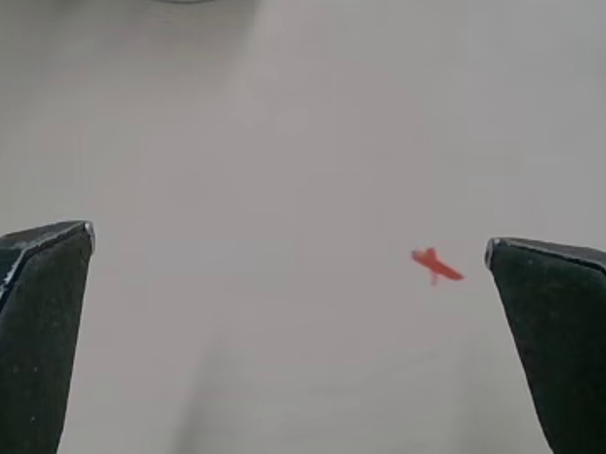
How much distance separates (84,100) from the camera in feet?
0.788

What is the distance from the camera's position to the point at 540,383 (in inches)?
3.68

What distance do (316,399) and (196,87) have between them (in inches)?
5.03

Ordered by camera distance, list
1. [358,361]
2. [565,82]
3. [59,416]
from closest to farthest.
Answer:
1. [59,416]
2. [358,361]
3. [565,82]

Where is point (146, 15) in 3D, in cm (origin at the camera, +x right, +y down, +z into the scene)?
(-6.5, -8.8, 26.8)

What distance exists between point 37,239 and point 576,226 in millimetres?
198

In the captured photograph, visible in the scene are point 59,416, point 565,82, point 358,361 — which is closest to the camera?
point 59,416

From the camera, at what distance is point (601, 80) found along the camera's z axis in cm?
27.8

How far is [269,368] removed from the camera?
0.637ft

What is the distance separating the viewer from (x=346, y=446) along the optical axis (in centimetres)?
18.3

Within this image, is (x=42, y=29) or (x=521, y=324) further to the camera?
(x=42, y=29)

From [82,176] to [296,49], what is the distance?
103mm

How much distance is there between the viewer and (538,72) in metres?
0.276

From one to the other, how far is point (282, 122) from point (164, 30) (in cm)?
6.7

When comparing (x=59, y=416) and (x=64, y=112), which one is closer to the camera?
(x=59, y=416)

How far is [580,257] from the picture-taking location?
0.083 metres

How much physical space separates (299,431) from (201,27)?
16.8cm

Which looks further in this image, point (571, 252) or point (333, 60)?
point (333, 60)

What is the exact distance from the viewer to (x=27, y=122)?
9.09 inches

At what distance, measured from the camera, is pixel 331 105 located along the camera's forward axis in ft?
0.832

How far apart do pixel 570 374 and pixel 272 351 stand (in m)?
0.121

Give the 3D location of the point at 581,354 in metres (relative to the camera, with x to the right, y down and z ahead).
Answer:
(0.034, 0.015, 0.083)

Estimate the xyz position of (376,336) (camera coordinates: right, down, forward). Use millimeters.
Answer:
(22, 33, 203)
